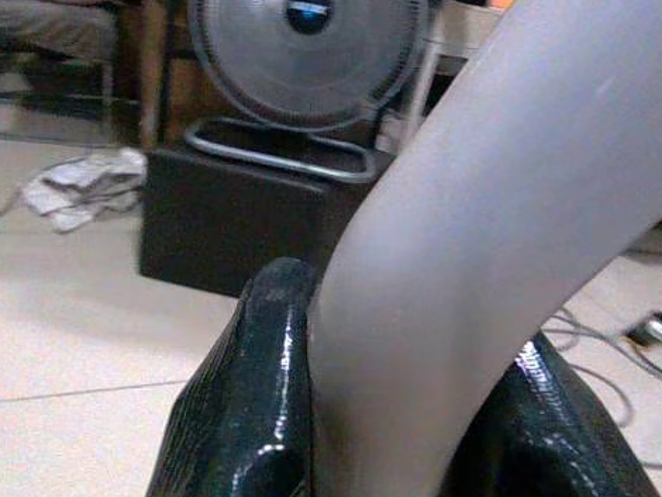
Q1. How far is the fan @ column 307, row 16 from me, looking through this camera? Don't guess: give 'none' if it isn't shown.
A1. 97.1 cm.

Q2. Pixel column 385, row 47 and pixel column 323, row 347: distance?
A2. 102.7 cm.

Q3. how far between pixel column 640, row 365 and pixel column 31, row 452
A3. 116.3 cm.

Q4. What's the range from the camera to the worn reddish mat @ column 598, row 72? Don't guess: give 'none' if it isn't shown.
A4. none

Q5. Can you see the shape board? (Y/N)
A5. N.

